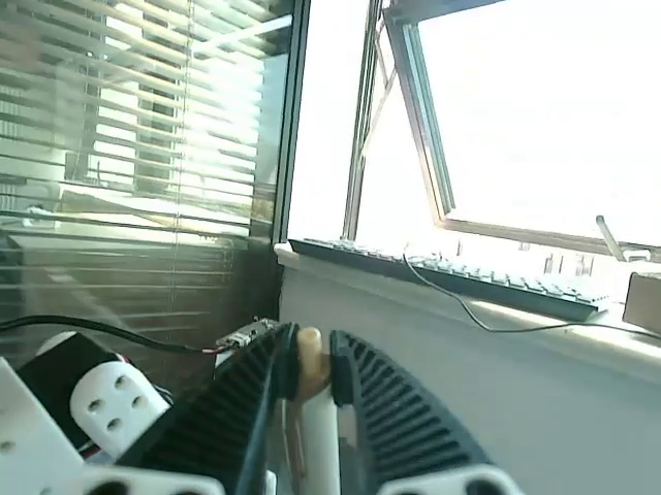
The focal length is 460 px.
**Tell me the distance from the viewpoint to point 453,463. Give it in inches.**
3.2in

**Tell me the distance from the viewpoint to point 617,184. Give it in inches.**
31.3in

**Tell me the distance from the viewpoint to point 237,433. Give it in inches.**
3.4in

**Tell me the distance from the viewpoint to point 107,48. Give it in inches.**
25.8in

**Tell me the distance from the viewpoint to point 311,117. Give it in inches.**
33.9in

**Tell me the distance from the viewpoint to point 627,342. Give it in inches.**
16.6in

